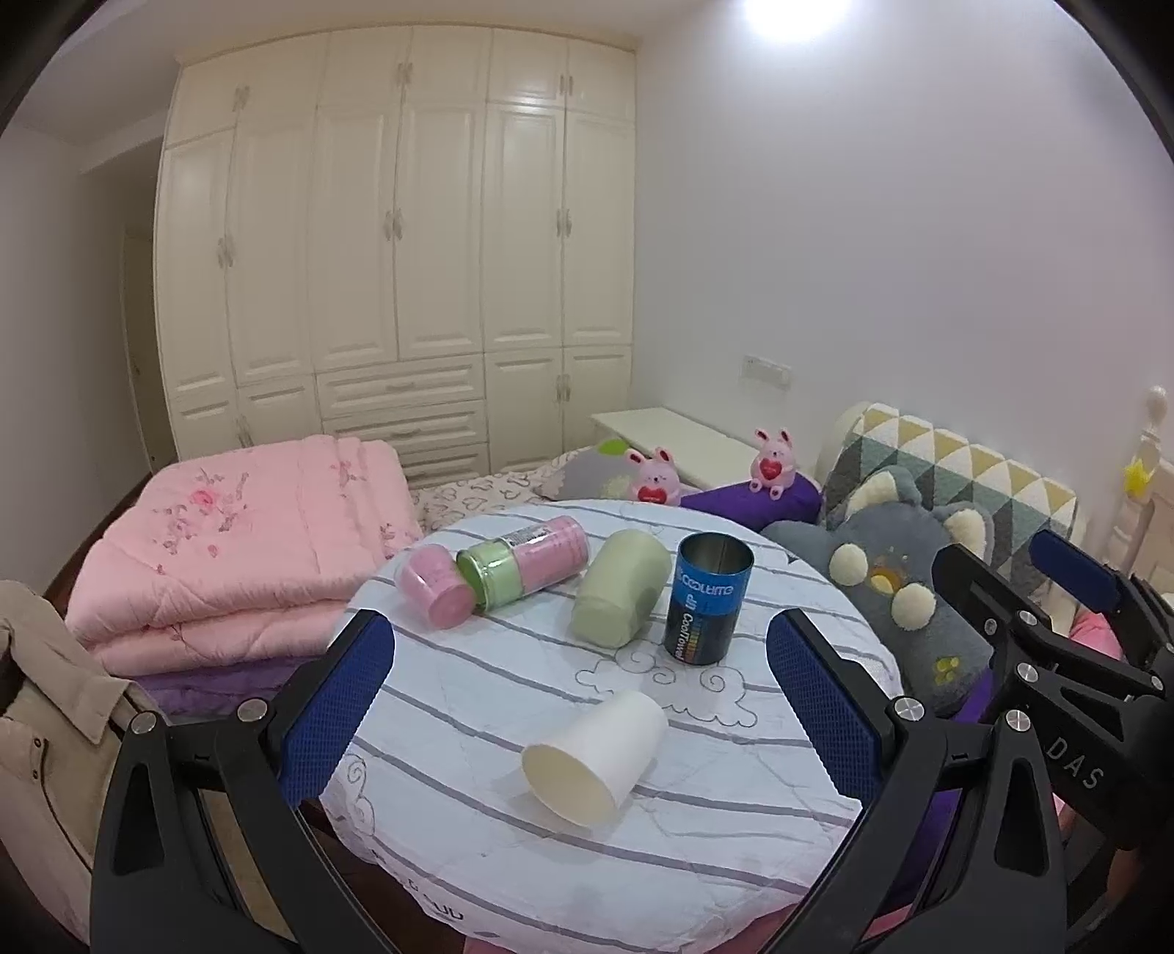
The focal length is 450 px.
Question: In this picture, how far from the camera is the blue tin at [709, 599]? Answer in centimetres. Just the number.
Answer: 34.0

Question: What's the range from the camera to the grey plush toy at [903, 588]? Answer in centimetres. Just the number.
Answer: 69.7

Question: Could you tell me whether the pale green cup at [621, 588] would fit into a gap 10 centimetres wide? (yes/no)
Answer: Yes.

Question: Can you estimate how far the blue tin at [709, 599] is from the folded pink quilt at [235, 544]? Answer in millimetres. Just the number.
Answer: 953

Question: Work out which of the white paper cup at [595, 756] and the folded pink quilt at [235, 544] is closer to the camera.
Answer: white paper cup

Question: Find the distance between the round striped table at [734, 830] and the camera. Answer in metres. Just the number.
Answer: 0.219

